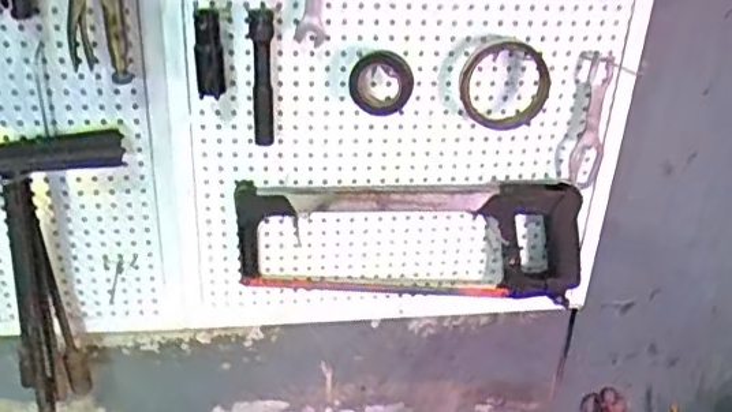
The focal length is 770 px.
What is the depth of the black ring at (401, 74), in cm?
78.7
